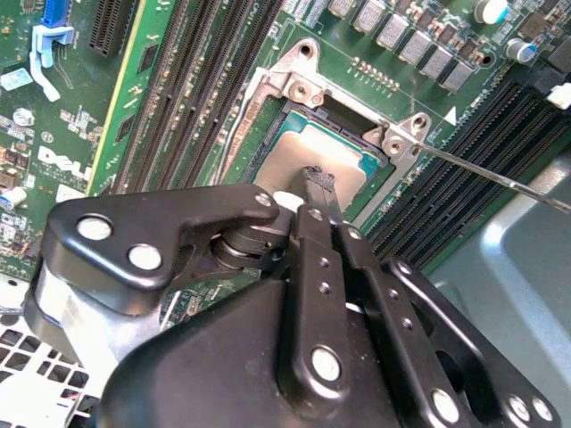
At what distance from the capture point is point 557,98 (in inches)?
4.88

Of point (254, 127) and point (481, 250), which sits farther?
point (481, 250)

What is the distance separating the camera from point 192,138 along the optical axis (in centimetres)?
15.2

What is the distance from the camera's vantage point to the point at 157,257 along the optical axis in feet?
0.23

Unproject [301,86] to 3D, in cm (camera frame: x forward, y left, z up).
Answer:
(13.6, -0.6, 4.8)

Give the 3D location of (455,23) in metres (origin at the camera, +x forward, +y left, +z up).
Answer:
(0.127, -0.062, 0.069)

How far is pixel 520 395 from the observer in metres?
0.09

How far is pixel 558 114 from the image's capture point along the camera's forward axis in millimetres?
141

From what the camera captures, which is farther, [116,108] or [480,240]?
[480,240]

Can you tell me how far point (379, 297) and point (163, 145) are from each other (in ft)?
0.37

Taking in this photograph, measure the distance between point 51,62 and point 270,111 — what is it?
8.3 centimetres

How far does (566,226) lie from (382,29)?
0.11 m

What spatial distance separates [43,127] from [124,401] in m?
0.15

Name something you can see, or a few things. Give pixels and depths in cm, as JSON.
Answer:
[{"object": "thin locking lever", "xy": [485, 172], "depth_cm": 11.3}, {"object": "cpu", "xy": [283, 165], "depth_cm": 15.2}]

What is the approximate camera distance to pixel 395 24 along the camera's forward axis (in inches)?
4.81

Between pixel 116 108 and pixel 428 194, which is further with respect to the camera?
pixel 428 194

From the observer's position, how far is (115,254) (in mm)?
66

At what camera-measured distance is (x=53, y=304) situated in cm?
7.2
